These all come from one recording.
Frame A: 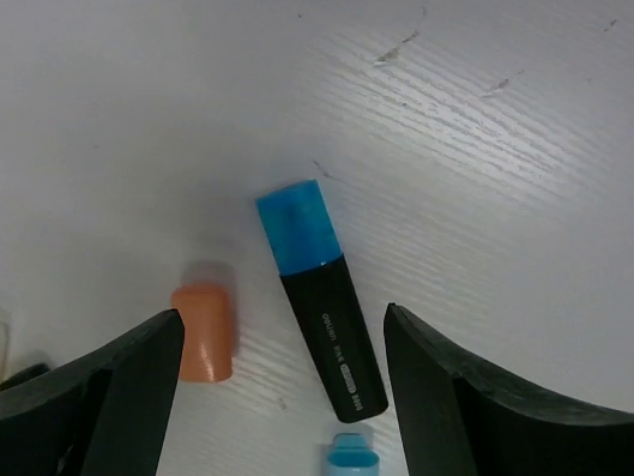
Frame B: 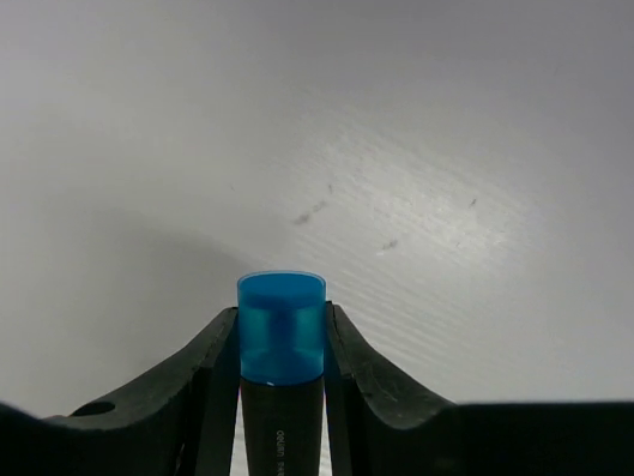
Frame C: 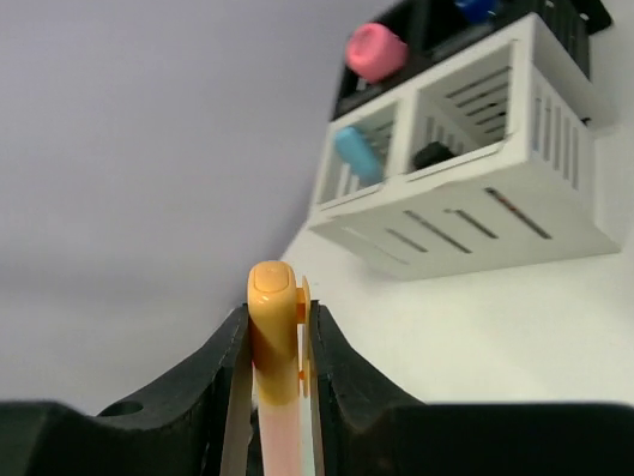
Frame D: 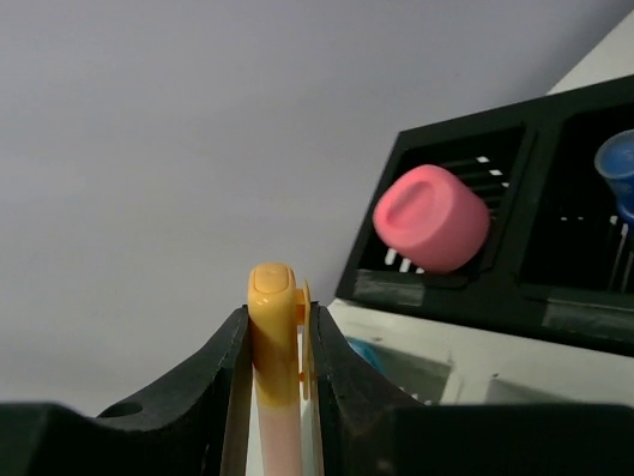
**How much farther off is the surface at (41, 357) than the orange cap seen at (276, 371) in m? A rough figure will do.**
roughly 0.34 meters

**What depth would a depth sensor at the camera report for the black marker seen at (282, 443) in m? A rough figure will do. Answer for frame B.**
roughly 0.15 meters

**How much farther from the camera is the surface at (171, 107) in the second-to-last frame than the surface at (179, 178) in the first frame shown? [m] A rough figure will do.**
0.35 meters

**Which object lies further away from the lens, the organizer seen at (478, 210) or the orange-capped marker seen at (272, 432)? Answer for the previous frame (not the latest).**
the organizer

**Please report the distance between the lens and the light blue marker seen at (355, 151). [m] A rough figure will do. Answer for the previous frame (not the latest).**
roughly 0.40 meters

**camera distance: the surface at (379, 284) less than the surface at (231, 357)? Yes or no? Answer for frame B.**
no

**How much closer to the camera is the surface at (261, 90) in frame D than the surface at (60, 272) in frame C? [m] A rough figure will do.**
0.22 meters

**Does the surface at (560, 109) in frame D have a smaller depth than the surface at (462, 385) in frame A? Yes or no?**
no

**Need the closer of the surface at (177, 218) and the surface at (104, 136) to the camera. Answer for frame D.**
the surface at (104, 136)

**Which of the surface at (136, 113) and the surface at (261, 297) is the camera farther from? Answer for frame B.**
the surface at (136, 113)

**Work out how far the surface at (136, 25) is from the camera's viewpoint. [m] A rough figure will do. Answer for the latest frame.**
roughly 0.32 meters

